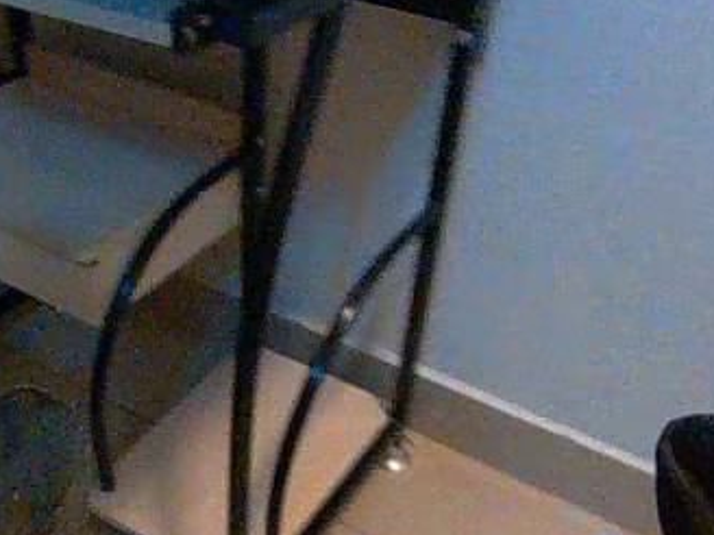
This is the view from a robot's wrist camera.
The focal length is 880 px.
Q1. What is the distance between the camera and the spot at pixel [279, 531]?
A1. 86.8 centimetres.

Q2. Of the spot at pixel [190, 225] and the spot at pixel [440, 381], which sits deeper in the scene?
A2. The spot at pixel [440, 381].

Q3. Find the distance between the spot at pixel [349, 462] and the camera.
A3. 100.3 centimetres.

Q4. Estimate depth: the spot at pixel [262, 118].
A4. 52.6 centimetres.

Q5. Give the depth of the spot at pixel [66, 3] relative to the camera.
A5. 48.0 centimetres.

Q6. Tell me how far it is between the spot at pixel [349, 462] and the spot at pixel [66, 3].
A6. 65.4 centimetres.

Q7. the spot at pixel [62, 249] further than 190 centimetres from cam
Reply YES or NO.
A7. NO.

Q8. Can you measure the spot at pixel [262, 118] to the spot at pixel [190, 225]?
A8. 36.7 centimetres.

